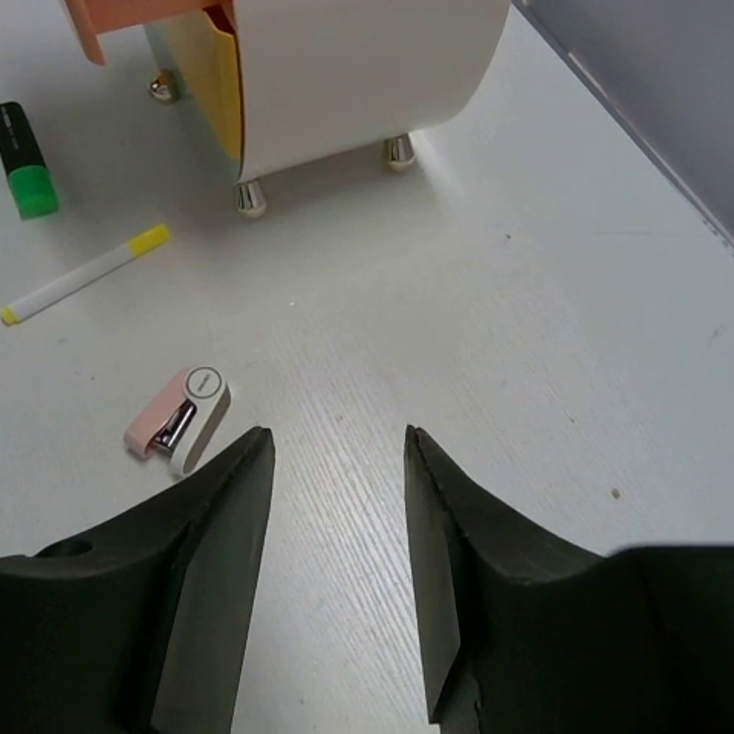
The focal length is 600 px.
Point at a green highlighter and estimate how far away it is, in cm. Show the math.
Location: (23, 164)
Endpoints: (3, 165), (40, 153)
Span in pixels = sqrt((40 - 3)**2 + (165 - 153)**2) = 39 px
Real span ~ 2.6 cm
Distance from the camera = focal length * real span / span in pixels = 600 * 2.6 / 39 = 40.0 cm
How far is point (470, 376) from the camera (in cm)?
41.6
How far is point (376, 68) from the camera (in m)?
0.33
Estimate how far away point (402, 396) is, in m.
0.40
